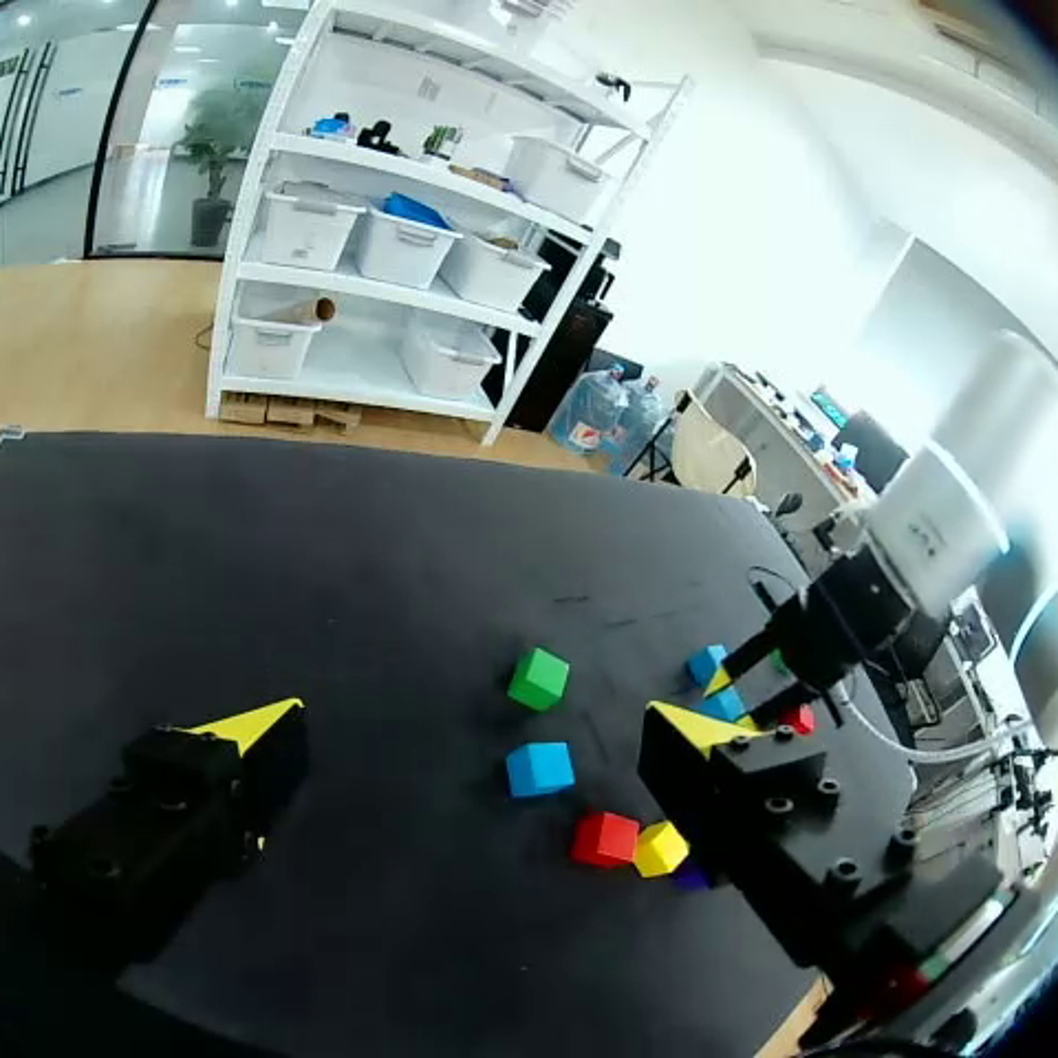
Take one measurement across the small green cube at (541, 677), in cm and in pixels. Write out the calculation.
Real span ~ 4.1 cm
Edge pixels: (527, 706), (553, 654)
Apparent span = sqrt((553 - 527)**2 + (706 - 654)**2) = 58 px
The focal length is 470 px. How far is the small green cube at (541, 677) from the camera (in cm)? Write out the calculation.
Distance = focal length * real span / apparent span = 470 * 4.1 / 58 = 33.2 cm
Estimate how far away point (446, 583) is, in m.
0.367
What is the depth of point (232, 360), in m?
1.294
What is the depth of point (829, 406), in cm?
241.1
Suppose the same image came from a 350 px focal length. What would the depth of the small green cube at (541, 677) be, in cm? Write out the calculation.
Distance = focal length * real span / apparent span = 350 * 4.1 / 58 = 24.7 cm
